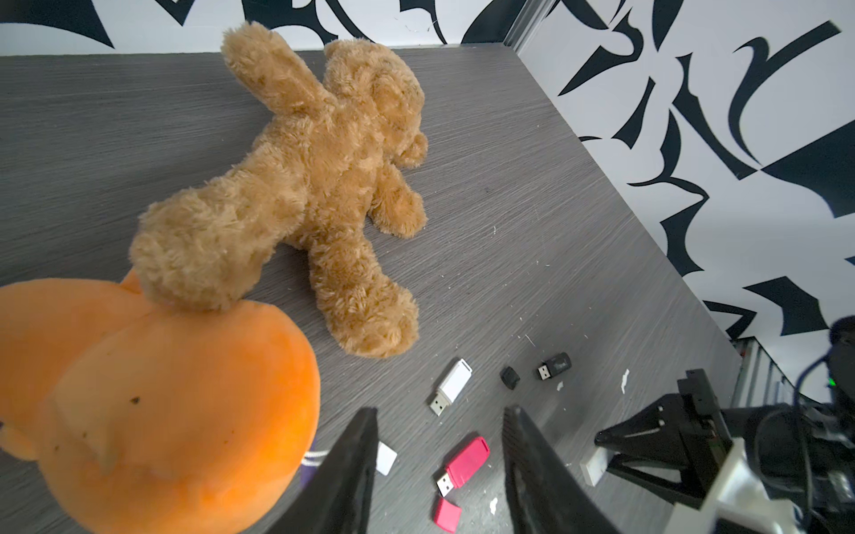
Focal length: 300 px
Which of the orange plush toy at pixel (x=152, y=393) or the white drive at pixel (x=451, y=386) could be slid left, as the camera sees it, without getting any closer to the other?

The orange plush toy

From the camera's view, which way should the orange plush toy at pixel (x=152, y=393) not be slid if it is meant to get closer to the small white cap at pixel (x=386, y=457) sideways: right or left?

Left

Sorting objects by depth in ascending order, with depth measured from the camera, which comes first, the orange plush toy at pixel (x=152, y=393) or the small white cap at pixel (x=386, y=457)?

The orange plush toy

